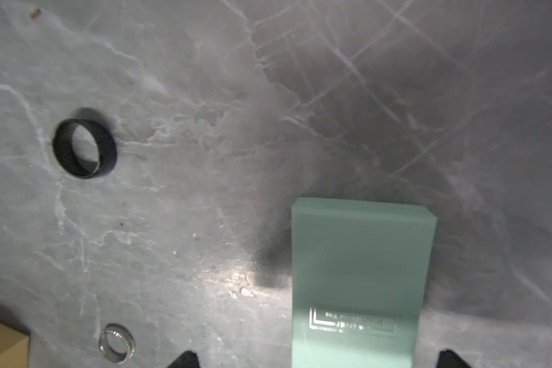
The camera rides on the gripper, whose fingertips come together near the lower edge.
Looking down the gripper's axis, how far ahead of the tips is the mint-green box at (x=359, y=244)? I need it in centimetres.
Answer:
1.8 cm
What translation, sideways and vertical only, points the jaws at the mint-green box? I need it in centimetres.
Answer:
right 1.7 cm, up 3.8 cm
